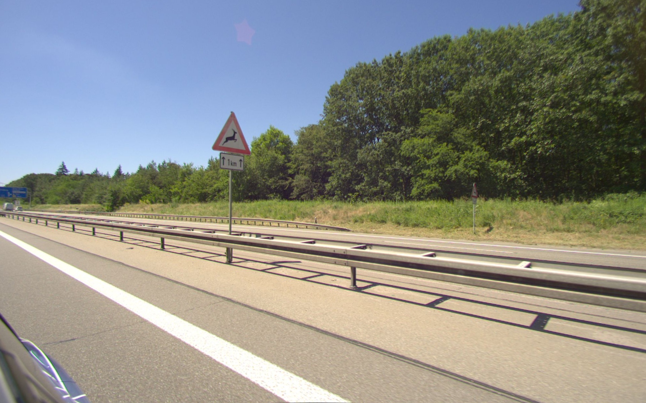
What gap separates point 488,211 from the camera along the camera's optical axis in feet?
81.4

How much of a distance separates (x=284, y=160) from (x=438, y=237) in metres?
40.7

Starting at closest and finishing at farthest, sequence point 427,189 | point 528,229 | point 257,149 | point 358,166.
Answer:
point 528,229
point 427,189
point 358,166
point 257,149

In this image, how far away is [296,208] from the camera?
38.7 m

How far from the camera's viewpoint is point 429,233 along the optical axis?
24675mm

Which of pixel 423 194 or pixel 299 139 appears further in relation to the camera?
pixel 299 139

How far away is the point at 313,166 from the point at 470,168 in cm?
2672

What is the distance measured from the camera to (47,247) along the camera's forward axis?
1177cm

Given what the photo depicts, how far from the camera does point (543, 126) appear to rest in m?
28.9

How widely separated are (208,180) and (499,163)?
5803 centimetres

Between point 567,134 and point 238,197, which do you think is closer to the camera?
point 567,134

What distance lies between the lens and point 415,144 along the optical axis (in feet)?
116

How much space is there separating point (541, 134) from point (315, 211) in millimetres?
22590

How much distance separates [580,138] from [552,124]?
100 inches

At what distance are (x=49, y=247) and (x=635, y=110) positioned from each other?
3797 centimetres

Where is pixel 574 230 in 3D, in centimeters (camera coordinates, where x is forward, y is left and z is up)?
(2007, -1536, -174)

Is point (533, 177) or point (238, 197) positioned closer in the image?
point (533, 177)

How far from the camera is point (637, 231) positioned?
719 inches

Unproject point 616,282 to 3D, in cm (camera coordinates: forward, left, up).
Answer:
(332, -295, -79)

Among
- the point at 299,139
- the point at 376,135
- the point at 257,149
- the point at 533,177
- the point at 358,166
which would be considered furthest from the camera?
the point at 257,149

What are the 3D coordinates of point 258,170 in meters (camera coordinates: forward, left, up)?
(58.37, 10.32, 5.00)

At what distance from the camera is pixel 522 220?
22.8 metres

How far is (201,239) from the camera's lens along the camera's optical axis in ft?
28.7
